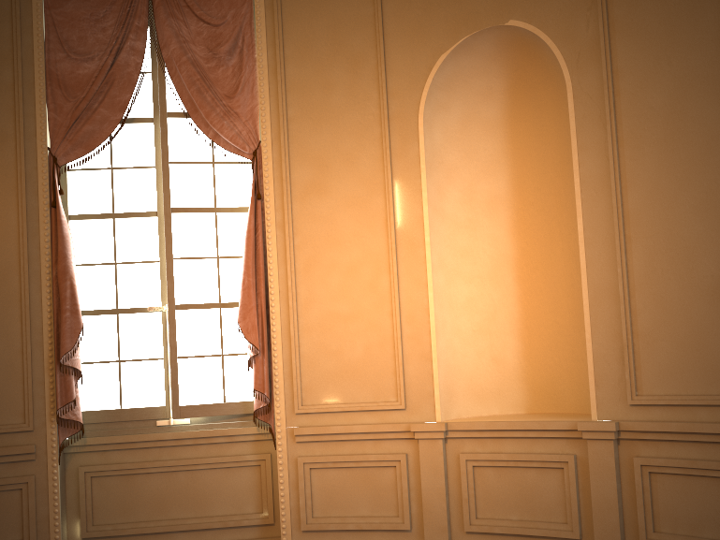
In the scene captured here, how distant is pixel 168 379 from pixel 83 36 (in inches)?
87.3

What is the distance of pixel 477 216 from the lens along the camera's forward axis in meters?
5.16

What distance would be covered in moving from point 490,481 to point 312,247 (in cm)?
177

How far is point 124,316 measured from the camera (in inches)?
212

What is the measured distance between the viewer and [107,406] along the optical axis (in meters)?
5.32

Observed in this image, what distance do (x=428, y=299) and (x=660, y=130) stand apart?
1597 millimetres

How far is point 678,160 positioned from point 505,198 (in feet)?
4.29

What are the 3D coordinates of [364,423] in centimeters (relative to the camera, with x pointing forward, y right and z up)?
(498, 3, -93)

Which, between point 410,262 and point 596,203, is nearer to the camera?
point 596,203

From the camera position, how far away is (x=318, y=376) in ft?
16.7

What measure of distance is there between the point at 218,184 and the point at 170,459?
179 cm

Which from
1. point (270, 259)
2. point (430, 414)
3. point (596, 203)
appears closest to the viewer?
point (596, 203)

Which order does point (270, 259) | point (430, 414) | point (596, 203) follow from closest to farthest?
1. point (596, 203)
2. point (430, 414)
3. point (270, 259)

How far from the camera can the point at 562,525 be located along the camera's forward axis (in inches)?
172

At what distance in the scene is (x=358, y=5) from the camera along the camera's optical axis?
522 cm

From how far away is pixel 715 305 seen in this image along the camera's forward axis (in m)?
3.86

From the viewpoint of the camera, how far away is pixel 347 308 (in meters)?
5.07

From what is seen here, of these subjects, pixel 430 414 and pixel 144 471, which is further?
pixel 144 471

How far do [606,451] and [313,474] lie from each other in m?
1.79

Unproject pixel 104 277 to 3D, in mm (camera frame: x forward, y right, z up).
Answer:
(5407, -1645, -51)

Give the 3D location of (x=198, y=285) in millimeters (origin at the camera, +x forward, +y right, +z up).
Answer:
(5354, -1030, -104)

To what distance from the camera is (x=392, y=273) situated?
16.3 feet

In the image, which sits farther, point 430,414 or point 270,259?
point 270,259
